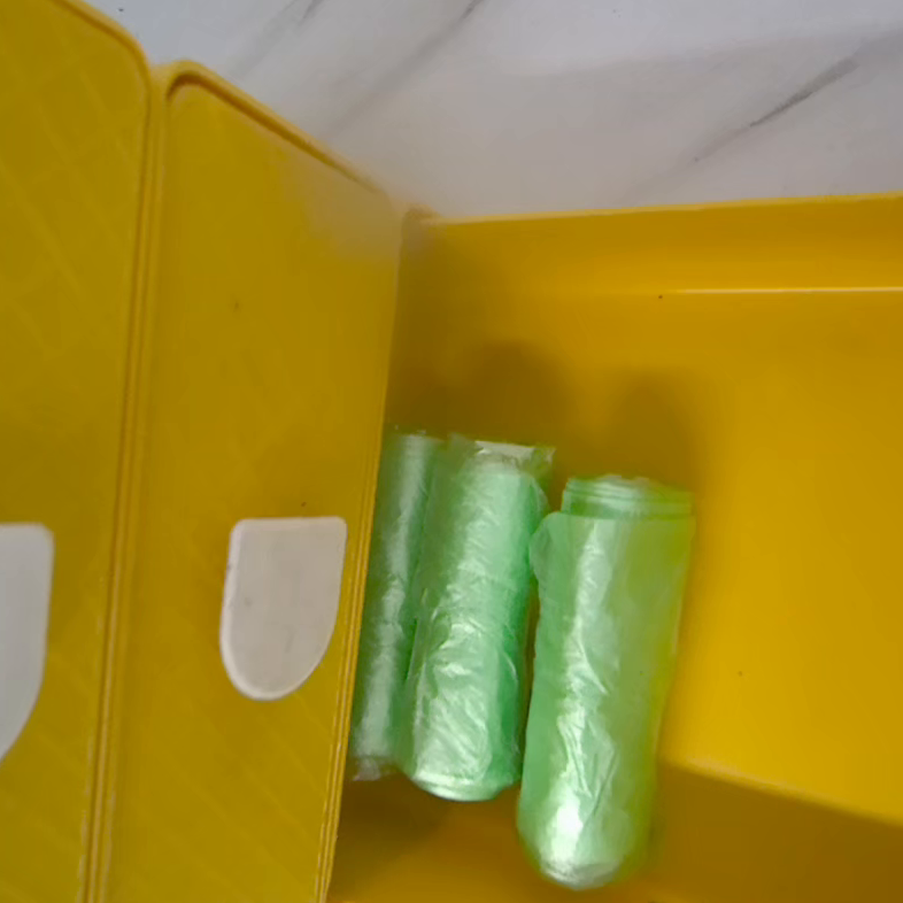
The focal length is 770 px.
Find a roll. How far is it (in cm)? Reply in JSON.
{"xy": [610, 555], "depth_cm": 20.0}
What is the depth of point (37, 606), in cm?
11.7
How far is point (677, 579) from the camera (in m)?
0.211
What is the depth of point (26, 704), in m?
0.118
